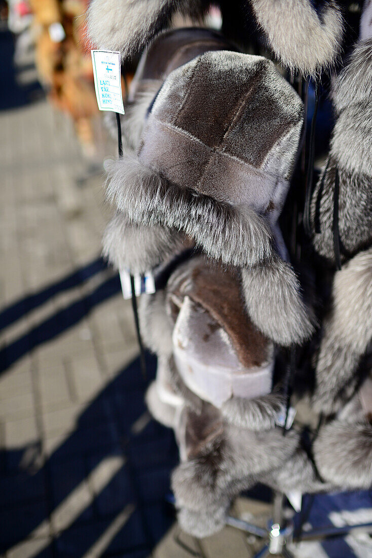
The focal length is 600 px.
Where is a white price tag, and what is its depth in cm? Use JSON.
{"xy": [107, 80], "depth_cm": 73.0}
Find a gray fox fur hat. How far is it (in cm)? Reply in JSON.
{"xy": [222, 175], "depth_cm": 69.5}
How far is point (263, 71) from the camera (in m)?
0.68
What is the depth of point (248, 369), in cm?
78.8
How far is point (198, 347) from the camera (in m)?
0.80
